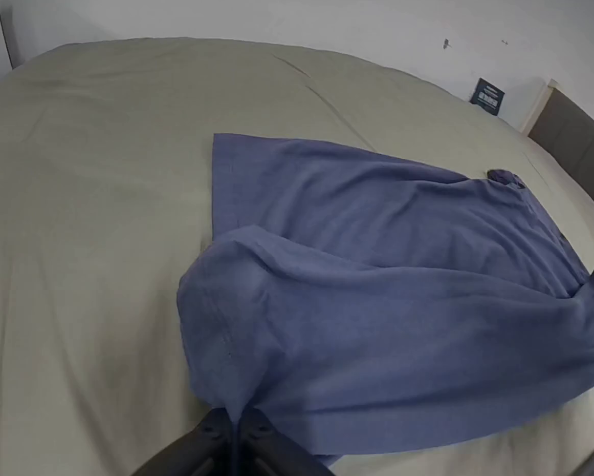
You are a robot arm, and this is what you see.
camera depth of the spot at (25,263) (meters): 0.154
the spot at (437,281) observed depth (meters): 0.209
the spot at (25,263) to the spot at (400,470) straight line (meters): 0.304
farther object (the spot at (436,322) | the spot at (207,188)): spot at (207,188)
depth at the spot at (400,470) (meters): 0.134
the spot at (249,209) camera depth (meters): 0.233
depth at the spot at (23,301) (meters): 0.136
